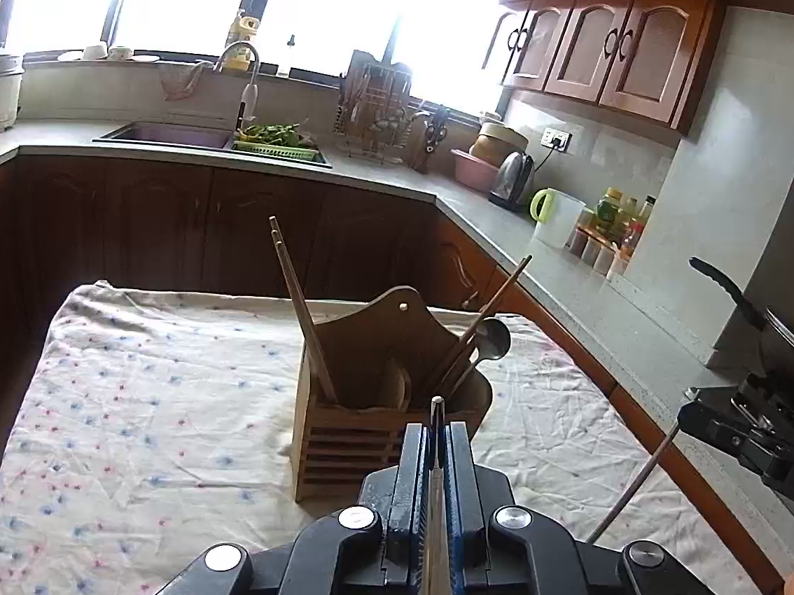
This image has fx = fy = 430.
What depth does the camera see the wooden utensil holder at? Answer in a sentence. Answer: The distance between the lens and the wooden utensil holder is 32.1 centimeters.
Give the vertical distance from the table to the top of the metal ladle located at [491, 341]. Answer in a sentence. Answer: The top of the metal ladle located at [491, 341] is 17.1 centimeters above the table.
